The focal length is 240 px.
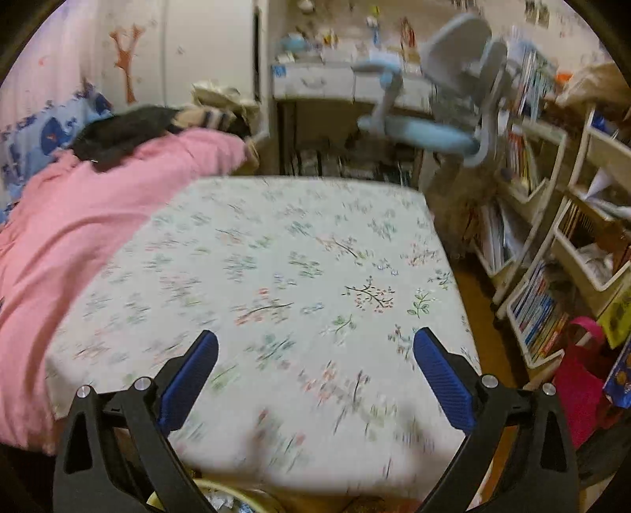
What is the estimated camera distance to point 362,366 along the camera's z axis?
190 millimetres

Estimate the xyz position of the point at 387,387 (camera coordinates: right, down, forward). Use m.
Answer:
(0.058, 0.098, 0.173)

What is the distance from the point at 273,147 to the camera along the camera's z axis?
49.05 inches

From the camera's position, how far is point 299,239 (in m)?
0.330

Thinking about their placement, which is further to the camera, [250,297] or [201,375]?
[250,297]

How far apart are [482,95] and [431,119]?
679mm

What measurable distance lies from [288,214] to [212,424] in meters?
0.315

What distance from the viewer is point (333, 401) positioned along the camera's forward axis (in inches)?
6.53

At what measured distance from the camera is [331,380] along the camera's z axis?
18.0cm

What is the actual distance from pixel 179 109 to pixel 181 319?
34.23 inches

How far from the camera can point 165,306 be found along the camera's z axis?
0.231m

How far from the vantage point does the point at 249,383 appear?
175 mm

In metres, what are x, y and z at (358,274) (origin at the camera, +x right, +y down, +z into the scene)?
(0.050, 0.011, 0.278)

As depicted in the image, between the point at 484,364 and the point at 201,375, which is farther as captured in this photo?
the point at 484,364

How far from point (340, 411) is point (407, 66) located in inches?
72.89

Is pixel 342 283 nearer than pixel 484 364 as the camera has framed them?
Yes

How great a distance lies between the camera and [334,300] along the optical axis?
24.8 cm

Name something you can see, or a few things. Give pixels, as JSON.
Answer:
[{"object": "pink bag", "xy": [580, 375]}]
